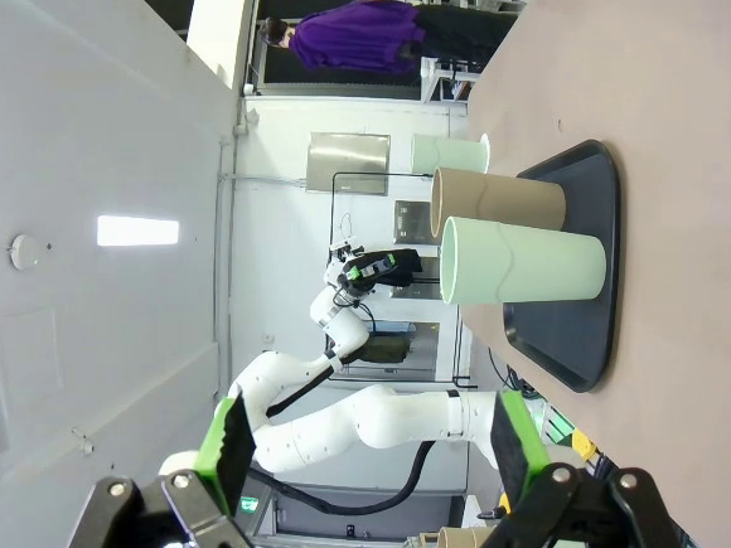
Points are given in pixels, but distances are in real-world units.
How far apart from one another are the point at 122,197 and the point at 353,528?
3870 millimetres

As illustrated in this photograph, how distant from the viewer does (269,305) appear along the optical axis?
4.407 metres

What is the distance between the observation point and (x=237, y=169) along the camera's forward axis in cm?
453.9

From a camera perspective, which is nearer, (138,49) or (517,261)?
(517,261)

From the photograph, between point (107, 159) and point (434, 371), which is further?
point (434, 371)

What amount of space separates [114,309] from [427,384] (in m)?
2.853

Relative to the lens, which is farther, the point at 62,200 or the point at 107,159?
the point at 107,159

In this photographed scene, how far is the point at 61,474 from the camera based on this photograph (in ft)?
5.990

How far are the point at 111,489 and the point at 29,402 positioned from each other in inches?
89.02

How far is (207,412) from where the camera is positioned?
12.975ft

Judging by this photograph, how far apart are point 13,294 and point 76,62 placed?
48.76 inches

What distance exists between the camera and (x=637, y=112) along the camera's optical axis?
34.4cm

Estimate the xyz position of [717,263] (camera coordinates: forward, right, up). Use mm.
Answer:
(246, 239, 7)

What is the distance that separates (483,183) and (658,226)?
0.225m

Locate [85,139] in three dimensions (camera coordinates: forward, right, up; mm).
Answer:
(2097, -1531, 737)

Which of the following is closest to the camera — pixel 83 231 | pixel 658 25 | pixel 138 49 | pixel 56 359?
pixel 658 25

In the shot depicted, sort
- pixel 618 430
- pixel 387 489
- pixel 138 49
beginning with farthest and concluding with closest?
pixel 387 489 → pixel 138 49 → pixel 618 430

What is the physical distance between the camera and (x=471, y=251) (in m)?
0.401

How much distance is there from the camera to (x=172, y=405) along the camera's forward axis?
10.678 feet

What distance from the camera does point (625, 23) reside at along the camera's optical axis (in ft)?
1.120

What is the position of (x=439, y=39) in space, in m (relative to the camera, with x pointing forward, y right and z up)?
(2.176, 0.388, 1.237)

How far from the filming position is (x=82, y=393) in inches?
83.21

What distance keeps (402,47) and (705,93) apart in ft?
7.522
